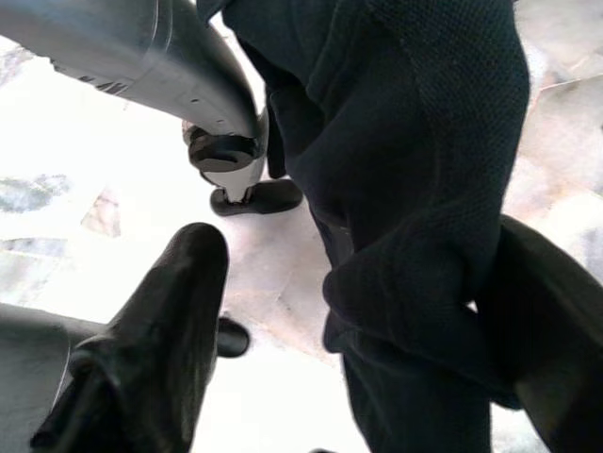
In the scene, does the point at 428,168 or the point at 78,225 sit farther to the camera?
the point at 78,225

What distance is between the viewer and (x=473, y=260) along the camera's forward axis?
6.8 centimetres

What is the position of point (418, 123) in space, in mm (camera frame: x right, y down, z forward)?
(21, -18, 67)

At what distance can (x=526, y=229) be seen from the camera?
81 mm

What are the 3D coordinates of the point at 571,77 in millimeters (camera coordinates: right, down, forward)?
(616, -330, 862)

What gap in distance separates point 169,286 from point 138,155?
845mm

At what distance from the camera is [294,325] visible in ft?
2.411

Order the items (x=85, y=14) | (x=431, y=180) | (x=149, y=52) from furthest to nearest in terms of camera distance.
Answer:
(x=149, y=52) > (x=85, y=14) > (x=431, y=180)

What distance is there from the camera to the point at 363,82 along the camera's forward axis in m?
0.079

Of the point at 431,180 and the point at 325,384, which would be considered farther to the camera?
the point at 325,384

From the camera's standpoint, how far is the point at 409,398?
0.270 feet

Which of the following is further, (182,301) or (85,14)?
(85,14)

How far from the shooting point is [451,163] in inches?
2.50

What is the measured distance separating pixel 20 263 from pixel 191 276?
898 mm

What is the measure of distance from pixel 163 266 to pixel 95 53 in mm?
228

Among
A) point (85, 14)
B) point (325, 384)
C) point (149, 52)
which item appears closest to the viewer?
point (85, 14)

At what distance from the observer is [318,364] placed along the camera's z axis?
0.716 metres

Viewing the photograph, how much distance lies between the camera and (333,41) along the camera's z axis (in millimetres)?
84

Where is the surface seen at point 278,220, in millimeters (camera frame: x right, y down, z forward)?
(-49, -3, 784)

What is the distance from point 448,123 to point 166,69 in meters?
0.269

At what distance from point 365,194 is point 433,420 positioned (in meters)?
0.049

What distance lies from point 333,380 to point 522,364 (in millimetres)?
690

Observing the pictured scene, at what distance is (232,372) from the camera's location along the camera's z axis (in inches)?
28.24
